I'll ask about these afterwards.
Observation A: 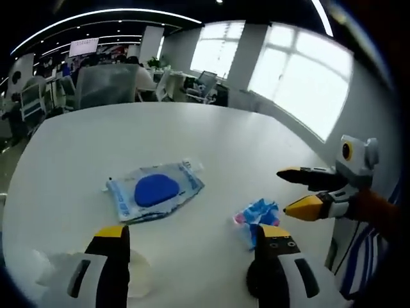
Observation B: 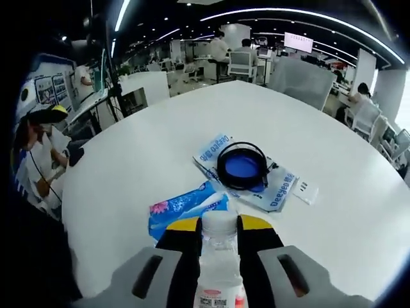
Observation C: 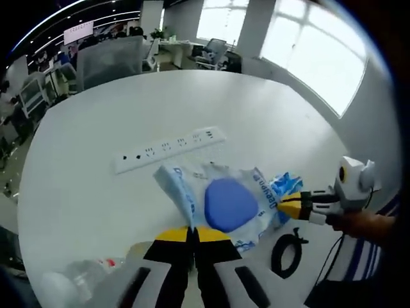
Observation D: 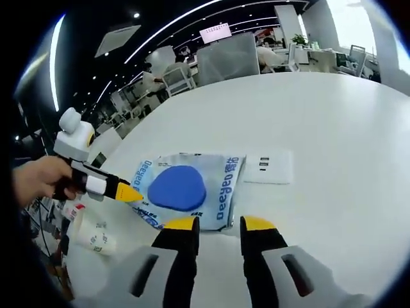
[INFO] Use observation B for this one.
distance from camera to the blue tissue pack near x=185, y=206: 21 cm
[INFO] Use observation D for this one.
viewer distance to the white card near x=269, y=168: 19 cm
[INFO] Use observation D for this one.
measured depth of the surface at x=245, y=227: 9 cm
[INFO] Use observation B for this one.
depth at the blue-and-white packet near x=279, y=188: 24 cm
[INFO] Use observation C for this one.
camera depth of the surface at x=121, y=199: 24 cm
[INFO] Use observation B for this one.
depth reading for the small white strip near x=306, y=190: 25 cm
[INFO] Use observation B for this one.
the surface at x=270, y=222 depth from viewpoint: 21 cm
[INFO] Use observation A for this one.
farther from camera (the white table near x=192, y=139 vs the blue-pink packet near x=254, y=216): The white table
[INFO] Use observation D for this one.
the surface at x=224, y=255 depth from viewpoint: 12 cm
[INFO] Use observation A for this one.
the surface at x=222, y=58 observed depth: 237 cm
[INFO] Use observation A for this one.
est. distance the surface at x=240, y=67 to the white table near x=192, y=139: 251 cm
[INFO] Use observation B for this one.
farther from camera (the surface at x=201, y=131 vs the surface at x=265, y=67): The surface at x=265, y=67
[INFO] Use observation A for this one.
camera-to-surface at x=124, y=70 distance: 64 cm
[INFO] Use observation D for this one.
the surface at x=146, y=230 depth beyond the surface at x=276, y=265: 14 cm
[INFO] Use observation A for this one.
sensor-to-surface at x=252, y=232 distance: 28 cm
